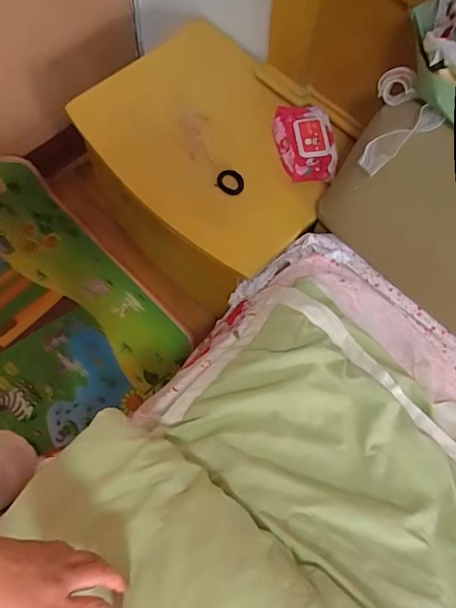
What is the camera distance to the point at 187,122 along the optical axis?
0.953m

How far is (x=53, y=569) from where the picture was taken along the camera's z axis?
41.7 centimetres

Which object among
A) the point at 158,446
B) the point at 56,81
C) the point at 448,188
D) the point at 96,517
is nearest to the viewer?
the point at 96,517

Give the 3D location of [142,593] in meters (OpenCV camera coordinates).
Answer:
(-0.086, 0.292, 0.464)

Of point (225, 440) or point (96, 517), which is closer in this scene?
point (96, 517)

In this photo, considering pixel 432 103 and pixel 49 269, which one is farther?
pixel 49 269

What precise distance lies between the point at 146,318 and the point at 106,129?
1.645 feet

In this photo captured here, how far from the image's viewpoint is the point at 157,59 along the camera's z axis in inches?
37.95

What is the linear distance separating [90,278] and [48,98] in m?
0.498

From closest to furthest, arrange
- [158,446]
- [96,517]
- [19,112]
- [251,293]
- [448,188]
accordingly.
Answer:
[96,517], [158,446], [448,188], [251,293], [19,112]

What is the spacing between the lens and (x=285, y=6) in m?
0.927

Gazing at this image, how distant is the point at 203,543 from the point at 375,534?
0.233 metres

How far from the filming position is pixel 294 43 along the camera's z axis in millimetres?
940

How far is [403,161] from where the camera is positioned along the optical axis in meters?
0.671

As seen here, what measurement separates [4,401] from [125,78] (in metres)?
0.816

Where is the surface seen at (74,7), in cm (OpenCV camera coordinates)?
(-32.5, -63.1, 97.6)

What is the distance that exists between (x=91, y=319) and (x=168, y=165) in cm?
50.8

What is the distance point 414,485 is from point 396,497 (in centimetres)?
3.4

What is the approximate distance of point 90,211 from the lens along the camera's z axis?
138.5 centimetres

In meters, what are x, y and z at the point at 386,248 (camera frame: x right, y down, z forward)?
(0.273, -0.096, 0.794)

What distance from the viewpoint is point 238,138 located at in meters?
0.932

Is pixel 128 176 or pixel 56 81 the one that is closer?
pixel 128 176

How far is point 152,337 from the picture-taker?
1225mm
